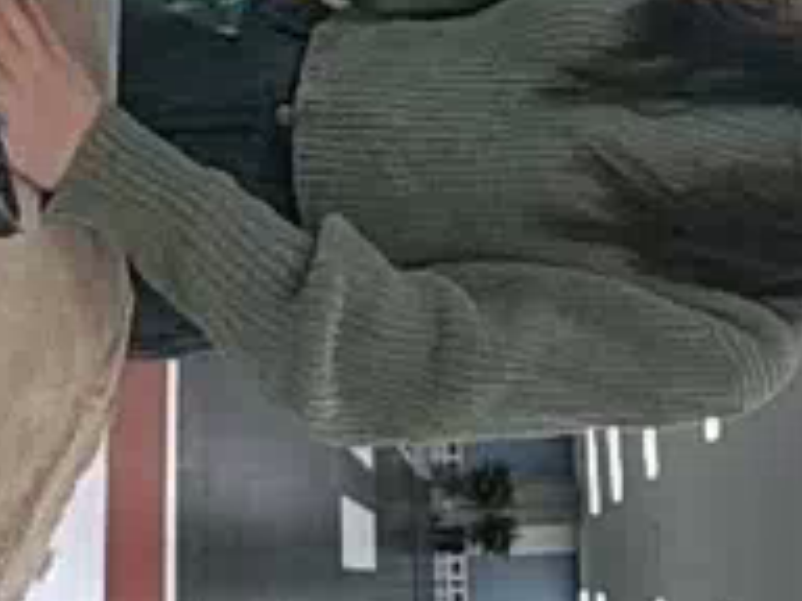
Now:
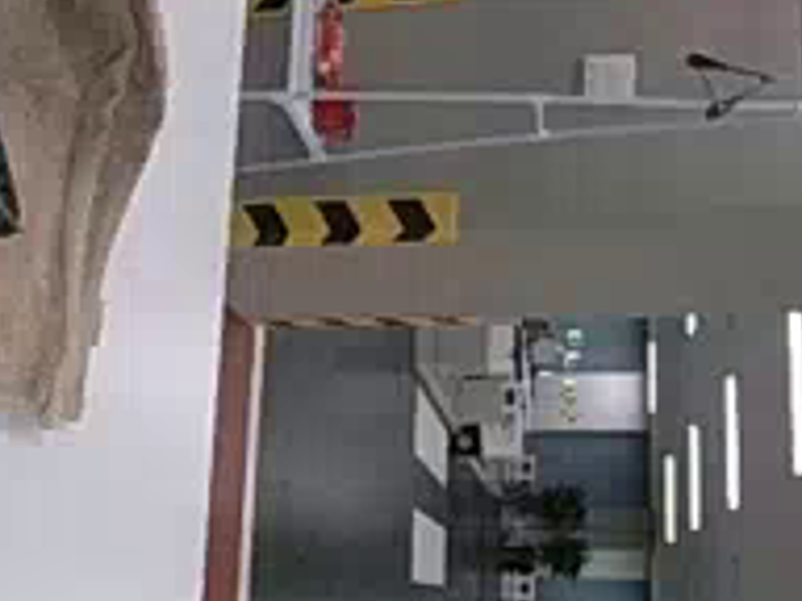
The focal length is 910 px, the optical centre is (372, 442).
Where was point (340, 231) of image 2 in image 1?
hidden
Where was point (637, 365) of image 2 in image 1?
hidden
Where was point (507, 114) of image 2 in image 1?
hidden
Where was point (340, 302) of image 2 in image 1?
hidden
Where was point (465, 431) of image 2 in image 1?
hidden
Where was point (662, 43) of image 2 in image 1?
hidden
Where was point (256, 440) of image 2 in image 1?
[176, 436]
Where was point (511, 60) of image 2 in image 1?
hidden
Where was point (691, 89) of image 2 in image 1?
hidden
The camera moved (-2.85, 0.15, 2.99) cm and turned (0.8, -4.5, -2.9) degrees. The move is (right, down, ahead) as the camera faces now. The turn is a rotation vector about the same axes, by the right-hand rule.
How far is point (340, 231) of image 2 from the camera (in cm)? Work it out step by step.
In image 1: hidden, so can't triangulate
Estimated depth: about 232.5 cm
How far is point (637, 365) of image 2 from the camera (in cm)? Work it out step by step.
In image 1: hidden, so can't triangulate
Estimated depth: about 1340.5 cm
